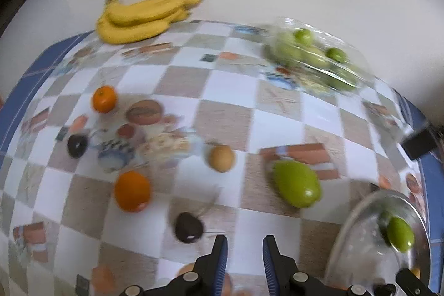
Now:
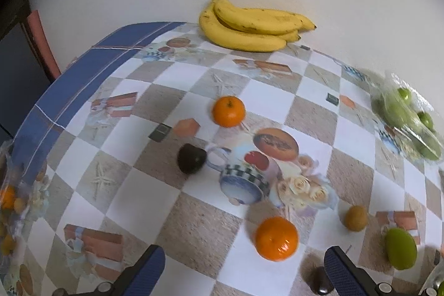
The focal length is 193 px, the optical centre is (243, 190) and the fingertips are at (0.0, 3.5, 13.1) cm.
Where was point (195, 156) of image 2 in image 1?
[77, 143]
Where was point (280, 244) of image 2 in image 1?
[126, 194]
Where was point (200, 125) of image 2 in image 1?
[87, 118]
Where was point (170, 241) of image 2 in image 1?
[69, 215]
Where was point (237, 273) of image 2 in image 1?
[114, 232]
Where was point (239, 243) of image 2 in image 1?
[112, 204]
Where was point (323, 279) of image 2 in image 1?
[185, 226]
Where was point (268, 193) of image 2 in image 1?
[134, 156]
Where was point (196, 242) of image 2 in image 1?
[85, 211]
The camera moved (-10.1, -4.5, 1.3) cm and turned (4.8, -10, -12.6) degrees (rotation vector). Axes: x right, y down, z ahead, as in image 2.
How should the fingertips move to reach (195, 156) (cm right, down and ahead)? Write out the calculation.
Same point in image 1: (77, 143)
Lens distortion: too large to triangulate
Estimated depth ~ 17.3 cm
Right of the camera = (x - centre x) * depth / focal length = (195 - 243) * 17.3 / 193 = -4.3 cm
Down from the camera = (y - centre y) * depth / focal length = (156 - 190) * 17.3 / 193 = -3.0 cm
Offset = (right, down, depth) - fingertips = (-4.3, -3.0, 17.3) - (0.0, 3.5, 13.1) = (-4.3, -6.5, 4.2) cm
Is that point where the fingertips would close? no
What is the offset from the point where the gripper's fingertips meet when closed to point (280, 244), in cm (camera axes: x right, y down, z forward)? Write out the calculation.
Same point in image 1: (126, 194)
Lens distortion: too large to triangulate
Estimated depth ~ 14.3 cm
Right of the camera ~ 2.9 cm
Down from the camera ~ 4.3 cm
Offset = (right, down, depth) - fingertips = (2.9, 4.3, 14.3) - (0.0, 3.5, 13.1) = (2.9, 0.8, 1.2) cm
Is that point where the fingertips would close? maybe
